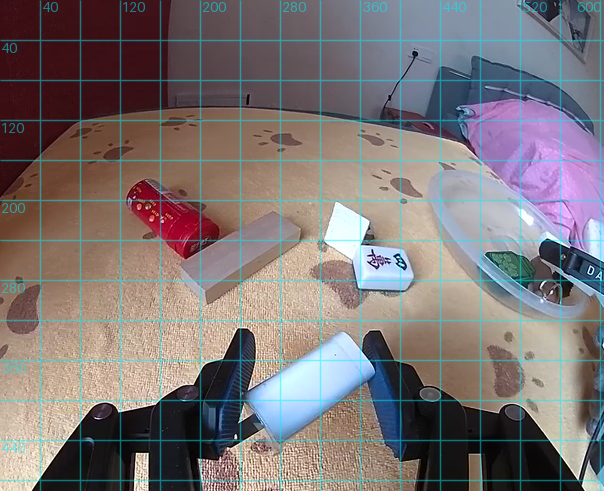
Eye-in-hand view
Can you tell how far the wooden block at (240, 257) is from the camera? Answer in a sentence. The camera's distance to the wooden block at (240, 257) comes out to 7.6 inches.
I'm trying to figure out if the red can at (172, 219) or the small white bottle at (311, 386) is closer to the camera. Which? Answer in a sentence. Of the red can at (172, 219) and the small white bottle at (311, 386), nearest the camera position is the small white bottle.
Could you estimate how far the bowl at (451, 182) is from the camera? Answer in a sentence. The range from the camera to the bowl at (451, 182) is 11.9 inches.
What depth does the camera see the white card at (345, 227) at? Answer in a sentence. From the viewpoint of this photo, the white card at (345, 227) is 8.5 inches away.
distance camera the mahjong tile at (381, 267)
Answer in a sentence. In camera coordinates, the mahjong tile at (381, 267) has a depth of 7.8 inches.
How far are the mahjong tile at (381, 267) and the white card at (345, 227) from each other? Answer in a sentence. From the mahjong tile at (381, 267) to the white card at (345, 227) it is 1.6 inches.
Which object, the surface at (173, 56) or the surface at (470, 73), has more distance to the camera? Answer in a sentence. Between the surface at (173, 56) and the surface at (470, 73), the more distant from the lens is the surface at (470, 73).
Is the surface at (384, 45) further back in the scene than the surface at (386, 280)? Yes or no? yes
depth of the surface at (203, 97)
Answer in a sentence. From the viewpoint of this photo, the surface at (203, 97) is 55.7 inches away.
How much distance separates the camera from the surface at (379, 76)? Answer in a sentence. Seen from the camera, the surface at (379, 76) lies at a depth of 57.7 inches.
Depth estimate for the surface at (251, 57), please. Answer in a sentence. Along the camera's viewing axis, the surface at (251, 57) is 51.8 inches out.
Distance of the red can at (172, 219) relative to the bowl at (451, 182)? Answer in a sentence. A straight line from the bowl at (451, 182) to the red can at (172, 219) would be 11.2 inches long.
